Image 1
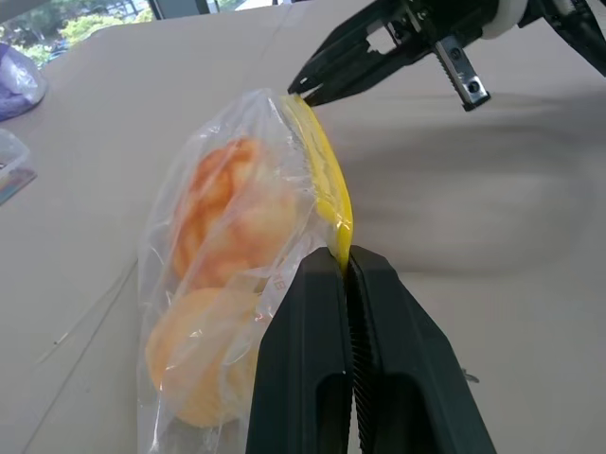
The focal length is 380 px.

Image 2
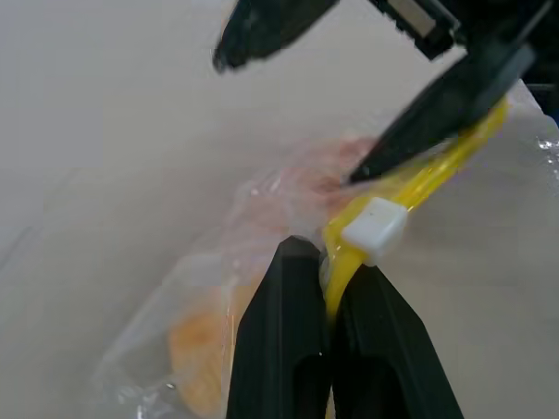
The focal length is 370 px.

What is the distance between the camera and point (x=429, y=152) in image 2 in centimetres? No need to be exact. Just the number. 10
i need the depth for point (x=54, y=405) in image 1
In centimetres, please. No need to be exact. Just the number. 20
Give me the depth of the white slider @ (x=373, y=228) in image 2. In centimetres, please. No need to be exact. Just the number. 7
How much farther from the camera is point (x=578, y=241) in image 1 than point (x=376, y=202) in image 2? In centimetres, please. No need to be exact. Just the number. 12
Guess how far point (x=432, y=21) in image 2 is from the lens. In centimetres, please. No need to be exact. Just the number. 13
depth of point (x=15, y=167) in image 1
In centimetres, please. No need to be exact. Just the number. 35
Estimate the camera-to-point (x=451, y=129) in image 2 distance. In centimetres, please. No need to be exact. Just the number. 10
